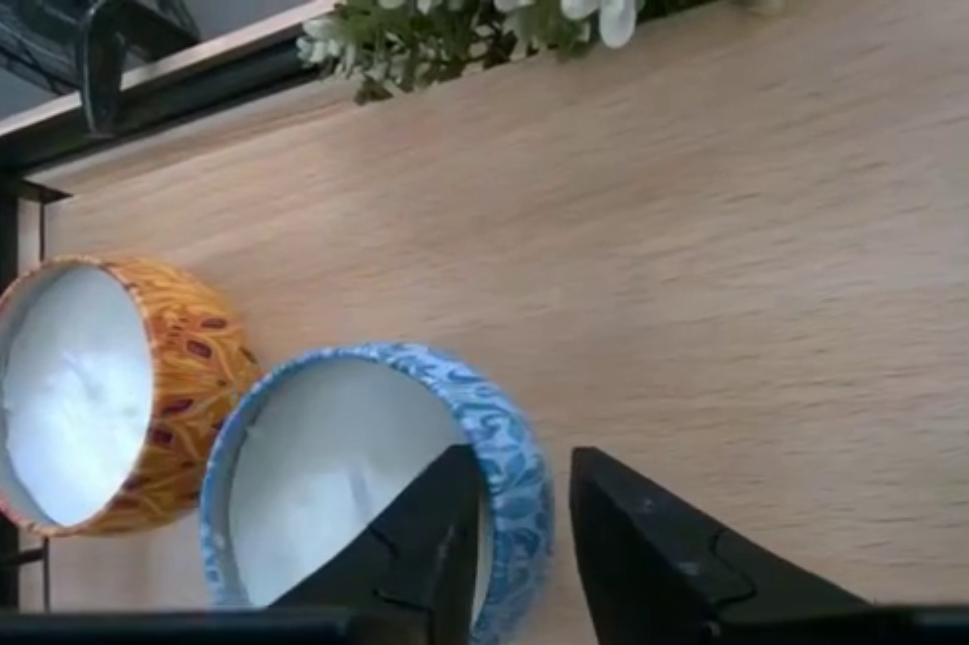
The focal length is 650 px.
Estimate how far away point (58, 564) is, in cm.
17.9
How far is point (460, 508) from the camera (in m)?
0.08
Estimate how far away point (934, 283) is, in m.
0.10
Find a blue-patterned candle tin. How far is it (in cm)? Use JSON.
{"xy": [492, 425], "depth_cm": 10.1}
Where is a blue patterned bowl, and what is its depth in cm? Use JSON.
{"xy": [351, 417], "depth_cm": 11.3}
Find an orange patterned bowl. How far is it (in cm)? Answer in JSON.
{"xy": [112, 367], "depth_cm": 13.1}
